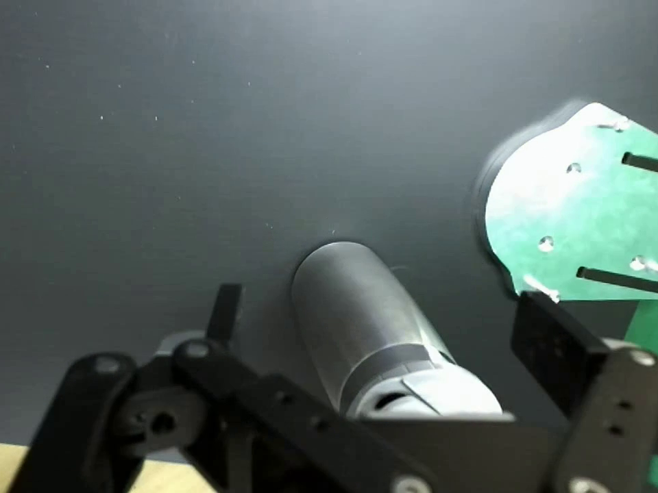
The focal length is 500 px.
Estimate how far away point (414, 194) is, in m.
0.47
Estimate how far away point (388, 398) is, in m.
0.26
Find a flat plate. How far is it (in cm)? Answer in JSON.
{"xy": [600, 219], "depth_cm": 47.8}
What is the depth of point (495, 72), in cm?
44.7
